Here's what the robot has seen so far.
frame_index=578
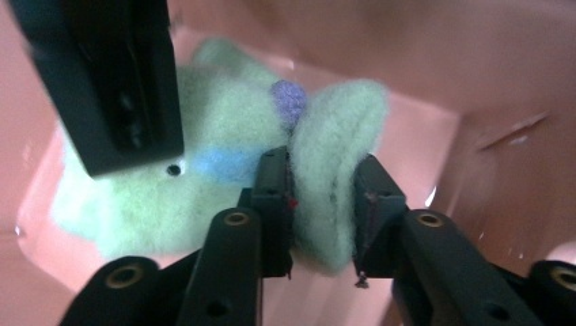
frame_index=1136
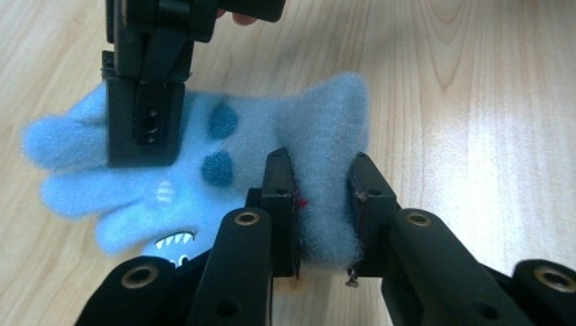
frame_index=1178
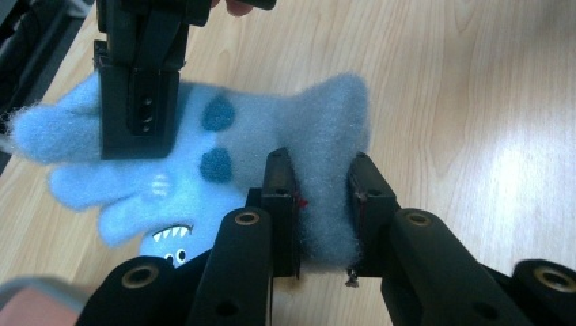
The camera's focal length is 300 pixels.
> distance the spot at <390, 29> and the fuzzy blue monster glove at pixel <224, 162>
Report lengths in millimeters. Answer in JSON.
{"result_mm": 230}
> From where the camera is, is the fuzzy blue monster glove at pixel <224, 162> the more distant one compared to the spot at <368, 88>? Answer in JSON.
{"result": false}
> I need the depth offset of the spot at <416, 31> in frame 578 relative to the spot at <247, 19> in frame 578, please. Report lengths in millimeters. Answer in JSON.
{"result_mm": -44}
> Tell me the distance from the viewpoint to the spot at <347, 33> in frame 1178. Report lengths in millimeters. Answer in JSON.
{"result_mm": 277}
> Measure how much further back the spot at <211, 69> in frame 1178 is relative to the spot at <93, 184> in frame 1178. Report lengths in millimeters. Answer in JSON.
{"result_mm": 186}
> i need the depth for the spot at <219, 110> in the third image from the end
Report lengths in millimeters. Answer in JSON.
{"result_mm": 93}
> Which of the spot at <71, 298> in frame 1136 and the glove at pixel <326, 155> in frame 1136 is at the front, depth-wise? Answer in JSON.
{"result": "glove at pixel <326, 155> in frame 1136"}
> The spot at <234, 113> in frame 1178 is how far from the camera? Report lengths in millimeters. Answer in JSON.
{"result_mm": 114}
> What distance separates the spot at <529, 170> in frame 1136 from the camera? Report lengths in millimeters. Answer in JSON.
{"result_mm": 131}
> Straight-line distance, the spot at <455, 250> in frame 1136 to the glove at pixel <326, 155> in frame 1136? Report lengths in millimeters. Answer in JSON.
{"result_mm": 41}
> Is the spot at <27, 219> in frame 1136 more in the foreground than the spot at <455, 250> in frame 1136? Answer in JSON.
{"result": false}
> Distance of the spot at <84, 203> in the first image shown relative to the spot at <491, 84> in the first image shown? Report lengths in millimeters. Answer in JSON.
{"result_mm": 151}
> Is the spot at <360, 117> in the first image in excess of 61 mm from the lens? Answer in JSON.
{"result": true}
